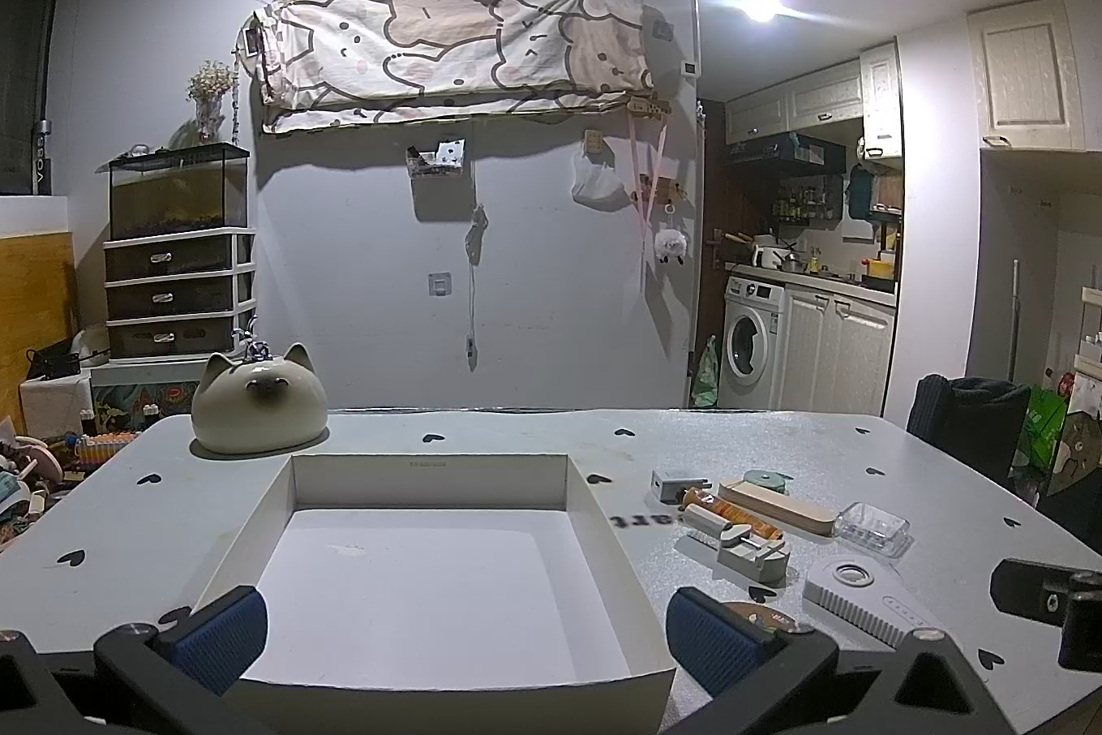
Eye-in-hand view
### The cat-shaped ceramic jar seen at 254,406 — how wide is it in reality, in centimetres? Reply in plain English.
Side to side, the width of the cat-shaped ceramic jar seen at 254,406 is about 11.1cm.

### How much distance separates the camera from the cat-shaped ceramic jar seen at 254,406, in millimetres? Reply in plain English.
The camera is separated from the cat-shaped ceramic jar seen at 254,406 by 687mm.

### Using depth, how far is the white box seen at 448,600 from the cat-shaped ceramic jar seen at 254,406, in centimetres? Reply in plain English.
The distance of the white box seen at 448,600 from the cat-shaped ceramic jar seen at 254,406 is about 38.6cm.

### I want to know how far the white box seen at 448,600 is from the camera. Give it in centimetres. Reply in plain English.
Seen from the camera, the white box seen at 448,600 lies at a depth of 42.9cm.

